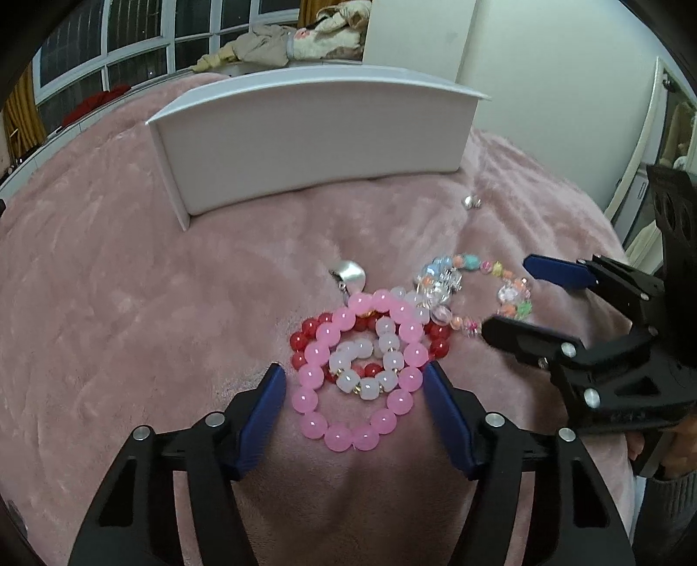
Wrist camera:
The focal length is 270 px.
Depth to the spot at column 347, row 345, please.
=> 5.1 inches.
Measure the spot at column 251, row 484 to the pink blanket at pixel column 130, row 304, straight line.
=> 5.0 inches.
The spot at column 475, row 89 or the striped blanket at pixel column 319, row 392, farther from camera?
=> Not in frame.
